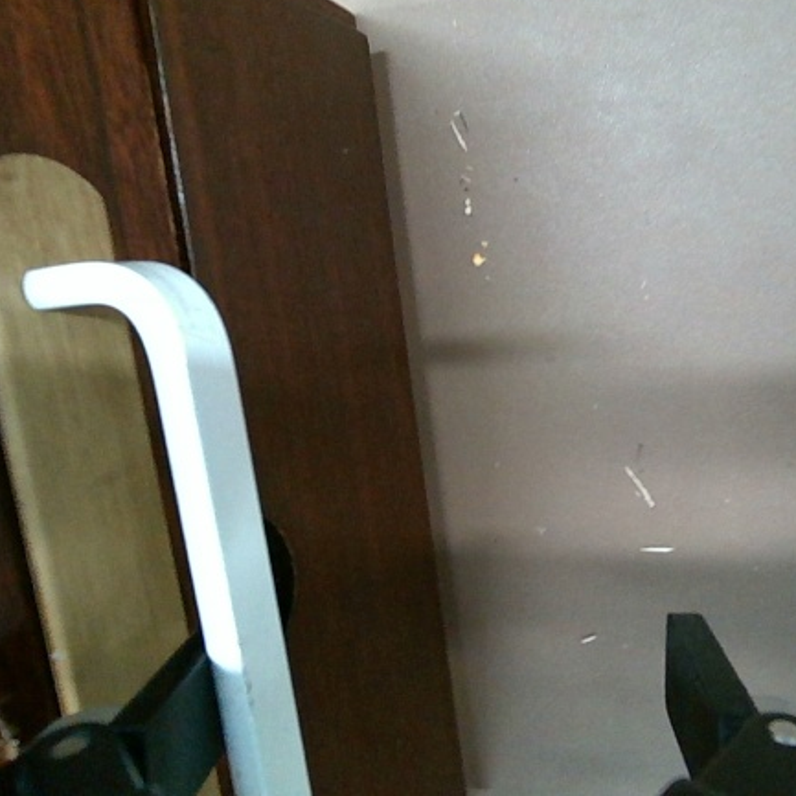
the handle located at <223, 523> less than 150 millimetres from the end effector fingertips yes
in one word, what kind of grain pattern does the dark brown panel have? wood
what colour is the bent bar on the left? white or light silver
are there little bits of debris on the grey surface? yes, a few bits
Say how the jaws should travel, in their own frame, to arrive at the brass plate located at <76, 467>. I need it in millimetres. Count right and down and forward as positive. (-72, -44, -24)
